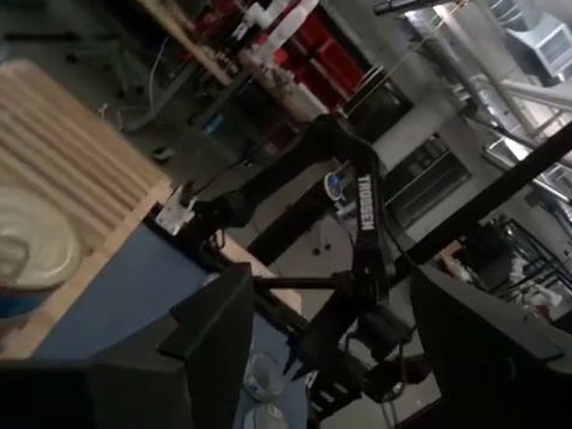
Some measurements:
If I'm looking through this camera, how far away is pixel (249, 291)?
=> 9.7 cm, roughly.
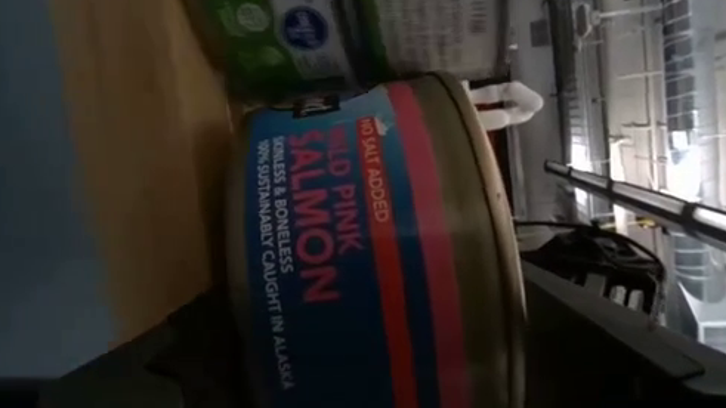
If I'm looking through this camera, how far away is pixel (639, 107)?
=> 382.2 cm, roughly.
